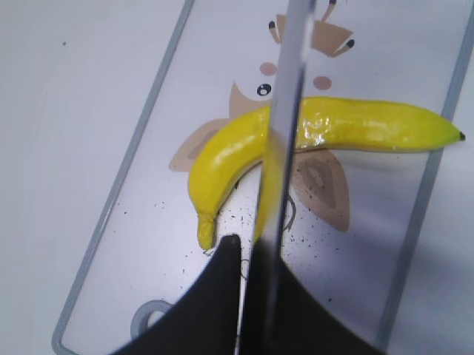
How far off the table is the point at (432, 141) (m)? 0.029 meters
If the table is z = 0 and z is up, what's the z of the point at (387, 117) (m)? 0.035 meters
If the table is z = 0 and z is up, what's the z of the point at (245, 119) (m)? 0.037 meters
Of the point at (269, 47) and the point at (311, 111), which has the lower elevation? the point at (269, 47)
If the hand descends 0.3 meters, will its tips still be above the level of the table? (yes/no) no
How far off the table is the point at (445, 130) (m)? 0.029 meters
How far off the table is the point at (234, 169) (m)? 0.030 meters
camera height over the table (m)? 0.267 meters
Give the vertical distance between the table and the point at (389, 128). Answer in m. 0.034 meters
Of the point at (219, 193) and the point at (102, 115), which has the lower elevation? the point at (102, 115)
